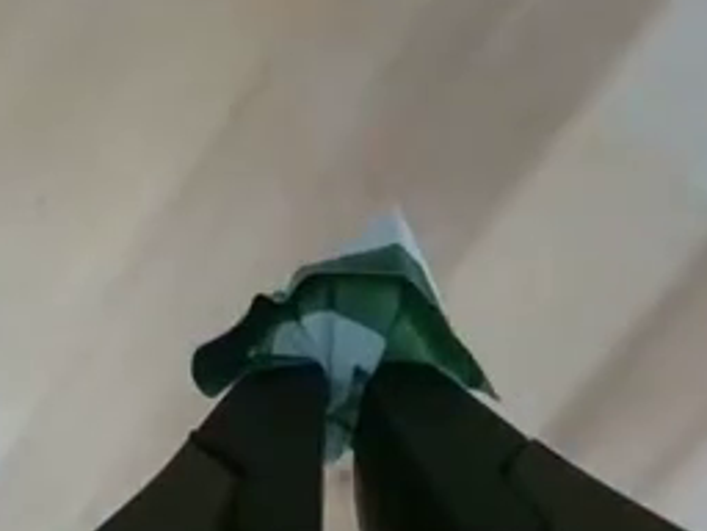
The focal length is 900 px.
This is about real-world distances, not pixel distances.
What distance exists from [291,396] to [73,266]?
0.256ft

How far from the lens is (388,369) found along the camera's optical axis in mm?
93

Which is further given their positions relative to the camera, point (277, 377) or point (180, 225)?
point (180, 225)

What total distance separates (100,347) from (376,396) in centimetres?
8.4

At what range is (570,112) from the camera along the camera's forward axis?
0.465 feet

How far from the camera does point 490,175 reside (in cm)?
14.6

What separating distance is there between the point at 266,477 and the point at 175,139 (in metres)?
0.083

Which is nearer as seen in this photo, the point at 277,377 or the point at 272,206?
the point at 277,377

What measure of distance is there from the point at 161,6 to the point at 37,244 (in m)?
0.046

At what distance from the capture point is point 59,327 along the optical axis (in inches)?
6.08

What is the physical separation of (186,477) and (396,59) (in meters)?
0.086

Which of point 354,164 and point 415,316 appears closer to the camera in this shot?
point 415,316

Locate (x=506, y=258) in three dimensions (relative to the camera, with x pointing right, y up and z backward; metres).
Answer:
(0.025, 0.001, -0.152)

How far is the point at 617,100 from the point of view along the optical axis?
0.141 m

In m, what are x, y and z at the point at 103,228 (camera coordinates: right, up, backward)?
(-0.042, 0.006, -0.146)

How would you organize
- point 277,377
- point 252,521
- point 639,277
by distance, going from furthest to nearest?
point 639,277
point 277,377
point 252,521

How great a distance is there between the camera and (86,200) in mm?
144

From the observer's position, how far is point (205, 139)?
141 millimetres

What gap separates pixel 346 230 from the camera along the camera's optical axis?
148 millimetres

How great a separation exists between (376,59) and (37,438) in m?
0.093

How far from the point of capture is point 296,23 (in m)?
0.134

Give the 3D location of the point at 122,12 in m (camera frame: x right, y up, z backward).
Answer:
(-0.035, 0.038, -0.132)

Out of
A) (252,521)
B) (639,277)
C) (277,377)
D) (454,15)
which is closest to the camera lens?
(252,521)
